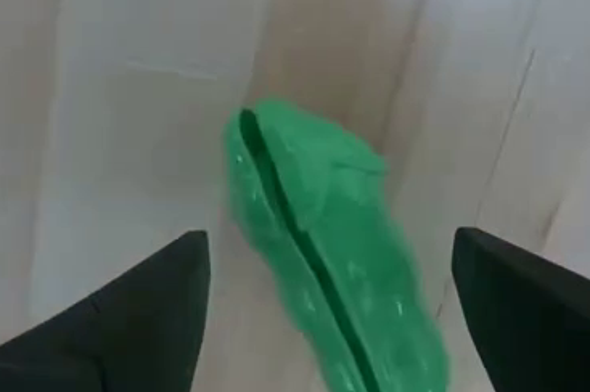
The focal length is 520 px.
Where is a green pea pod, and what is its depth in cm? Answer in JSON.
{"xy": [328, 245], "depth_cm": 10.6}
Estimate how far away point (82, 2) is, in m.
0.115
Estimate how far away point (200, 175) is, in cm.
12.9
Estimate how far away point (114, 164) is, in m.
0.126
